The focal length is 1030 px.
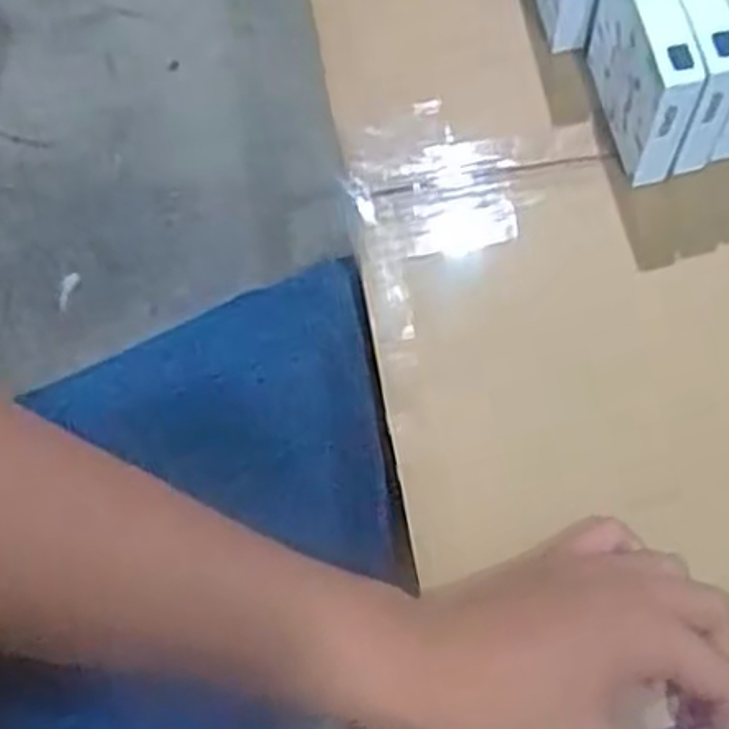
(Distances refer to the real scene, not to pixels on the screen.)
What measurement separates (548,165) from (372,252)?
0.107 meters

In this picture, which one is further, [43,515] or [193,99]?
[193,99]

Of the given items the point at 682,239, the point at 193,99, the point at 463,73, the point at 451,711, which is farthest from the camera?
the point at 193,99

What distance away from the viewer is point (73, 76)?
1524mm

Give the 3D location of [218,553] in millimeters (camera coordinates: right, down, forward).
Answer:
(-55, 71, 391)

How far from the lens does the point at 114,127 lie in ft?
4.860

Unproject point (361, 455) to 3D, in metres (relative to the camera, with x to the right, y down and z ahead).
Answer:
(-0.001, 0.046, 0.522)

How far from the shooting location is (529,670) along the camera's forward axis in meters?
0.379

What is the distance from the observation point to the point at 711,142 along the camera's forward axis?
0.517m

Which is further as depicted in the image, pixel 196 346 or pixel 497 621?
pixel 196 346

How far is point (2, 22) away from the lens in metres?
1.585

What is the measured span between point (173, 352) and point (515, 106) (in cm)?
22.8

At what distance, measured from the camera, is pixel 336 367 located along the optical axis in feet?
1.741

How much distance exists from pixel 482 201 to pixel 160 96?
1044 millimetres

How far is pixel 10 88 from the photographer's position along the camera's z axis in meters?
1.531

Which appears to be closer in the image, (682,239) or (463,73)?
(682,239)

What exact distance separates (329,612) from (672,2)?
1.051 feet

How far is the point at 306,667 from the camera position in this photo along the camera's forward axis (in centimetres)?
38.1

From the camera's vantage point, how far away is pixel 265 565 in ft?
1.285

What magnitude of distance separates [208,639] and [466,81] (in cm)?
34.2

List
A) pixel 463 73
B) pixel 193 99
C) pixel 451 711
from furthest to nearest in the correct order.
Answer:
pixel 193 99, pixel 463 73, pixel 451 711

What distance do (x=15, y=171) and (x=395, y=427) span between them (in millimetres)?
1116

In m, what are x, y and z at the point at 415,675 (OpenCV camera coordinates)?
(0.019, 0.115, 0.379)
